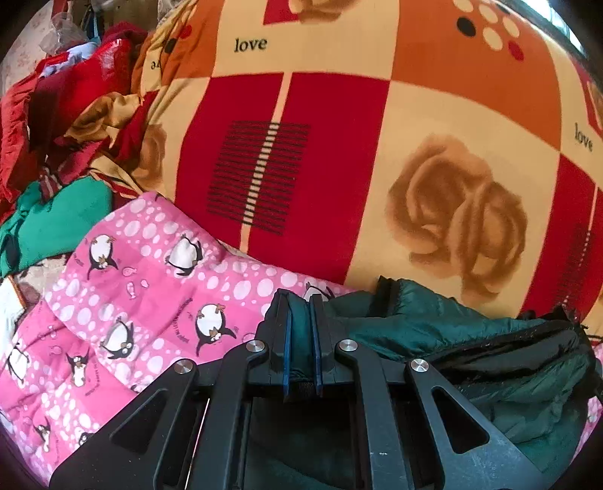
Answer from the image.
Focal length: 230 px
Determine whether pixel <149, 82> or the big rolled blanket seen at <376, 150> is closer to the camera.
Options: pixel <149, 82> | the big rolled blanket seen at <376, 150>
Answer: the big rolled blanket seen at <376, 150>
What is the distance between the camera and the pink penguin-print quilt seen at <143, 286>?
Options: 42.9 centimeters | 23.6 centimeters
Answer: 23.6 centimeters
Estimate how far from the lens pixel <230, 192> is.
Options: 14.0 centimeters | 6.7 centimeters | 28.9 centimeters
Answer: 28.9 centimeters
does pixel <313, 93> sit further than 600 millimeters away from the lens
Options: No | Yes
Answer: No
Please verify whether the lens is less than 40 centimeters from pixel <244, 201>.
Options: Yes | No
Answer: Yes
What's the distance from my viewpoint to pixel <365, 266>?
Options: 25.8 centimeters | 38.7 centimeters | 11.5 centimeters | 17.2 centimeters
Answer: 25.8 centimeters
